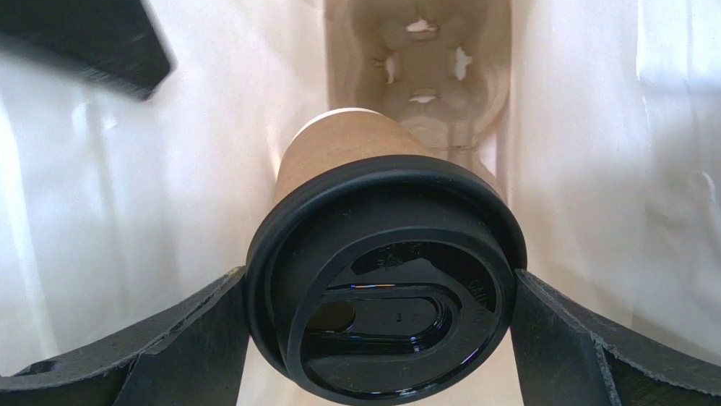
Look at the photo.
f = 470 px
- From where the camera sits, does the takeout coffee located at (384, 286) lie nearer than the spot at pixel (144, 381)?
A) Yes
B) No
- B
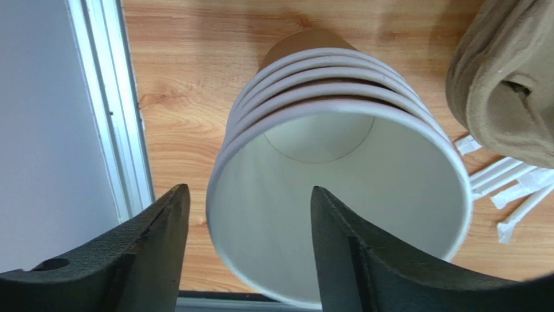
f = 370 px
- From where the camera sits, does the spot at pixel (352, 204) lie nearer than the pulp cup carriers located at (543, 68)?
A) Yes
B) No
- A
